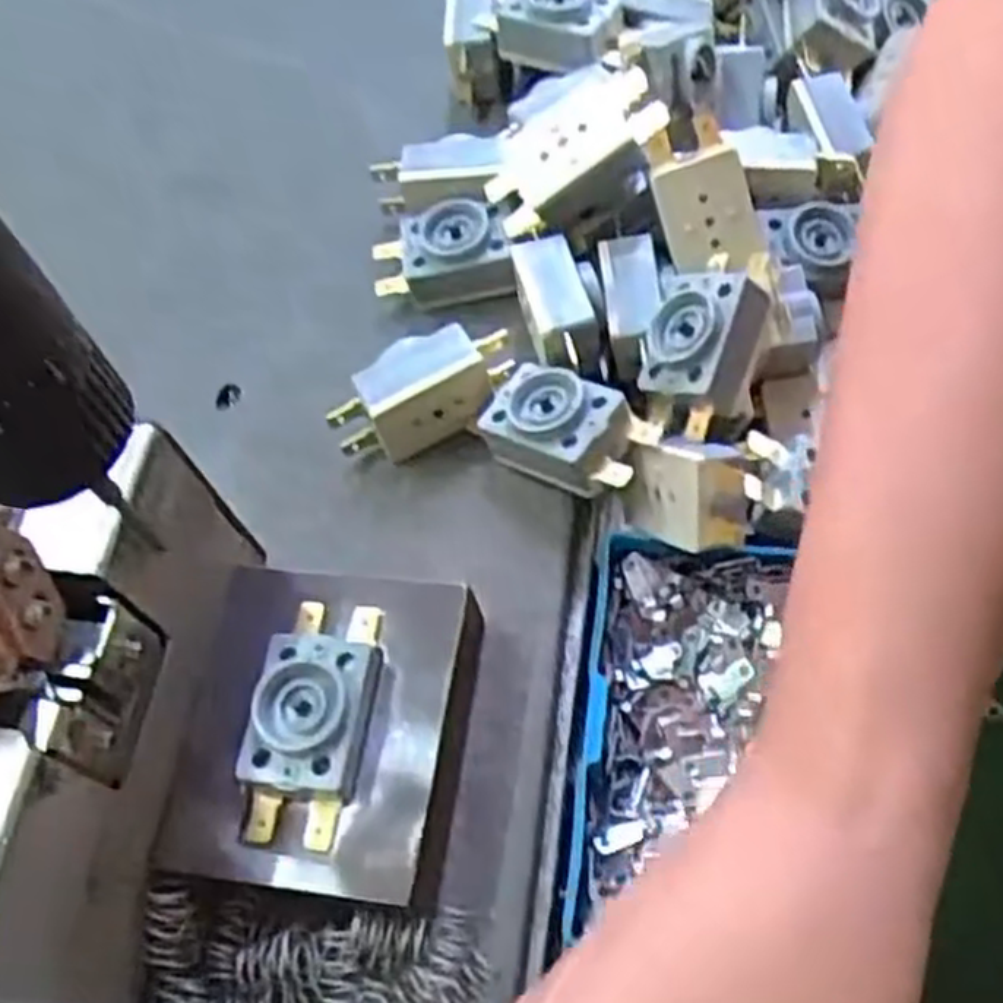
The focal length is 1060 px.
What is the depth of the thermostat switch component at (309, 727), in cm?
25.9
